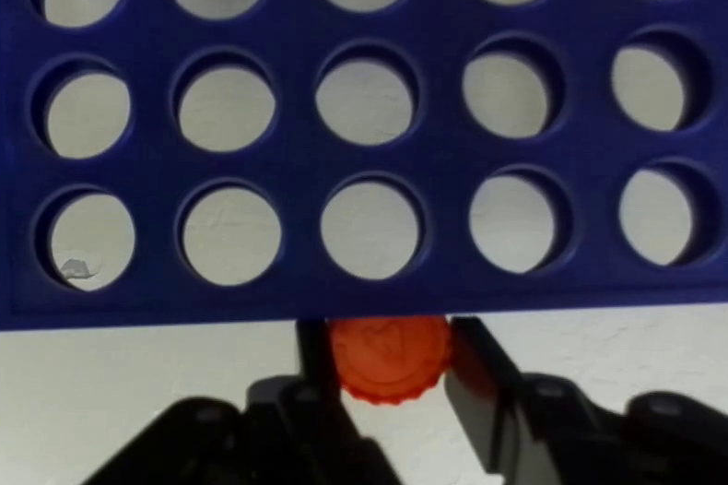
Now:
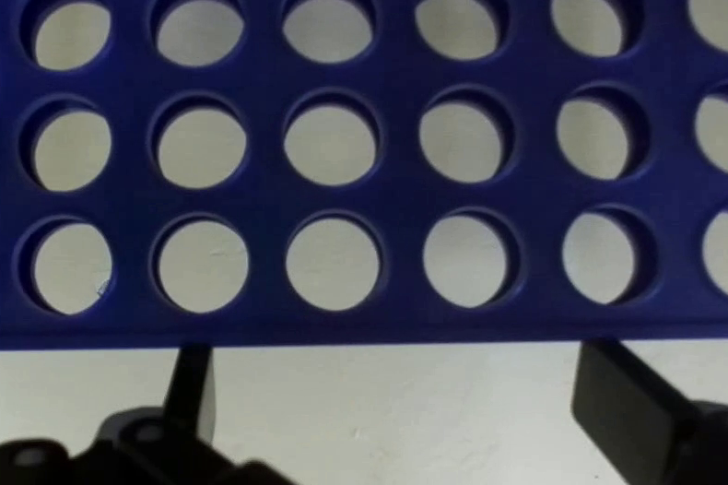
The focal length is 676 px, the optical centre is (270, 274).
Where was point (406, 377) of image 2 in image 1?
hidden
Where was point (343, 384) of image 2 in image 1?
hidden
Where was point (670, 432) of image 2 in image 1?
on the gripper
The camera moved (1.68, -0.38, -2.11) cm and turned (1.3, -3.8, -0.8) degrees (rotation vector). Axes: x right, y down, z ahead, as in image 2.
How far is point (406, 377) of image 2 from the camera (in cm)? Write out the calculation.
In image 1: hidden, so can't triangulate
Depth by eye ≈ 33.0 cm
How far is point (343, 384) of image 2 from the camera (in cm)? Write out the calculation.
In image 1: hidden, so can't triangulate
Depth by eye ≈ 32.5 cm
